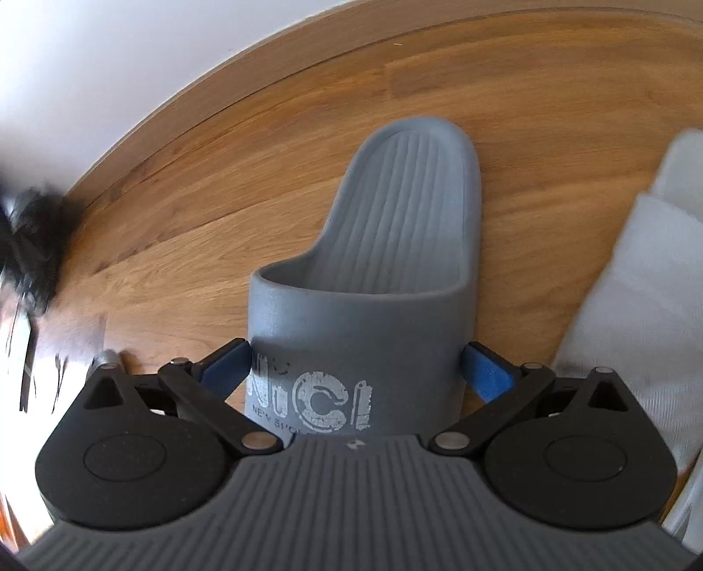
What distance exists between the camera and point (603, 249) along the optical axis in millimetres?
143

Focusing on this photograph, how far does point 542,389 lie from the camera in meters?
0.08

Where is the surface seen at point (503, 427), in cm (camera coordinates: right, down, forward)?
(3.4, 3.2, 6.6)

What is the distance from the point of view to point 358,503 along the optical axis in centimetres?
4.5

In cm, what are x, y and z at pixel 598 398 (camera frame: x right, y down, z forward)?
(7.4, 3.3, 7.6)

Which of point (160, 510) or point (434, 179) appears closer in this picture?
point (160, 510)

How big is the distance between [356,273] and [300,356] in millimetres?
67

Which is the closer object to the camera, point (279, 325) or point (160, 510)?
point (160, 510)

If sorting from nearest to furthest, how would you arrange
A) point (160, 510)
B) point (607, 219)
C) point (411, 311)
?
1. point (160, 510)
2. point (411, 311)
3. point (607, 219)

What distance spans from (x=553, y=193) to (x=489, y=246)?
0.183ft

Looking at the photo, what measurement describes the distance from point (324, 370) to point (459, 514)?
0.07 m

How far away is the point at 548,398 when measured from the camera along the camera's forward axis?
0.08 metres

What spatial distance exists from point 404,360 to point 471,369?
0.099 ft

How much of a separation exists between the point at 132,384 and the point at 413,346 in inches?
3.51

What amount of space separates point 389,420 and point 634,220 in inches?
6.81

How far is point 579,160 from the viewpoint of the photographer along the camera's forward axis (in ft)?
0.54

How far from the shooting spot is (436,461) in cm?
5.6

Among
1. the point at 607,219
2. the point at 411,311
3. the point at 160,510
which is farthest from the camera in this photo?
the point at 607,219

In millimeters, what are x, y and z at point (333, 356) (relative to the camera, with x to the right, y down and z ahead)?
(-8, 22, 107)

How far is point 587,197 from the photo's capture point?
0.505 ft

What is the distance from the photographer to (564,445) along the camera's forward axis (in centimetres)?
5.4

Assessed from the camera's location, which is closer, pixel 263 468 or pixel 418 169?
pixel 263 468

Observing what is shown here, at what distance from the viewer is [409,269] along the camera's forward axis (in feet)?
0.53
